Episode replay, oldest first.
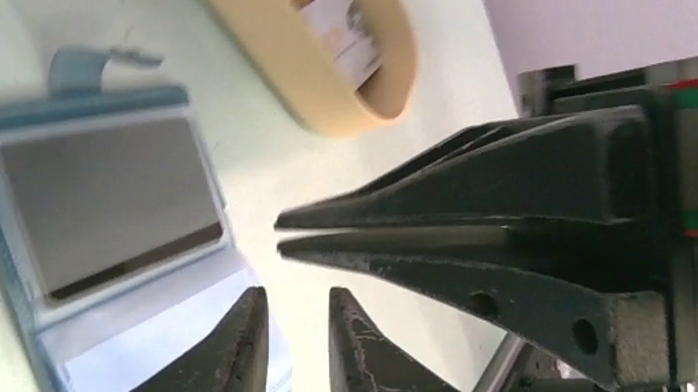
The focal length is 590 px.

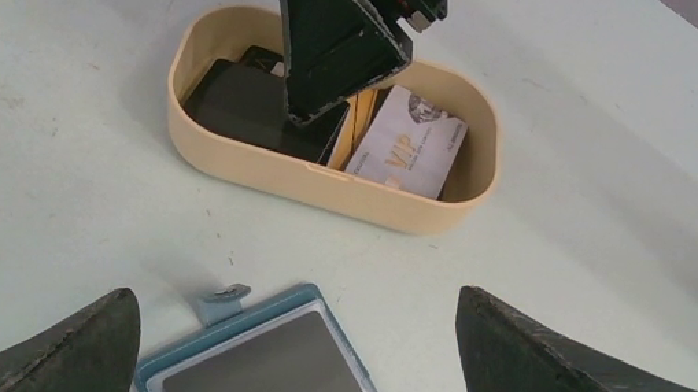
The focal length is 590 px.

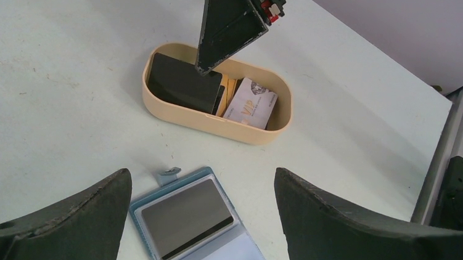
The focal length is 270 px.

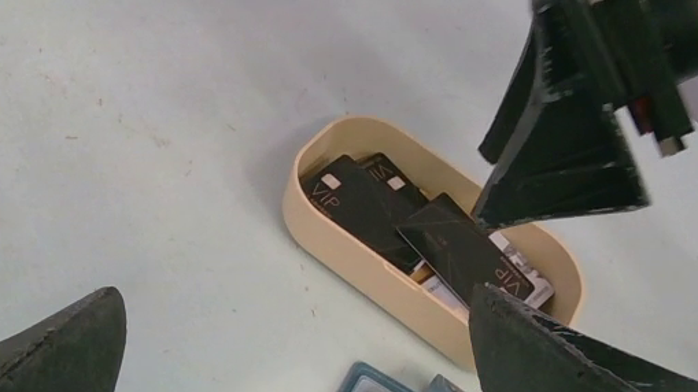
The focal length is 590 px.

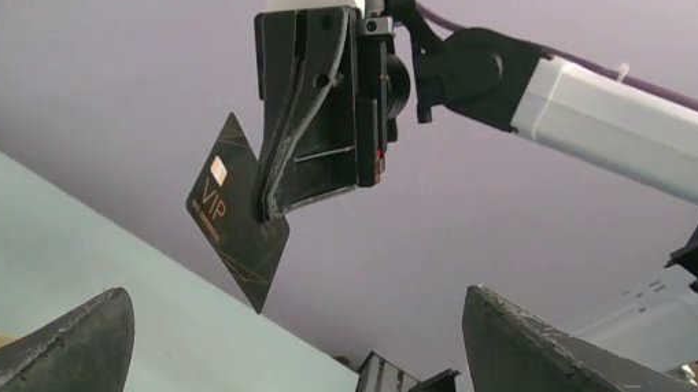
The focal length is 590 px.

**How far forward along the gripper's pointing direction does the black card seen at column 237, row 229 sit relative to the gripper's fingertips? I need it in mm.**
86 millimeters

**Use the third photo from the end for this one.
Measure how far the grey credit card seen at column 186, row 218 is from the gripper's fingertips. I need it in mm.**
144 millimeters

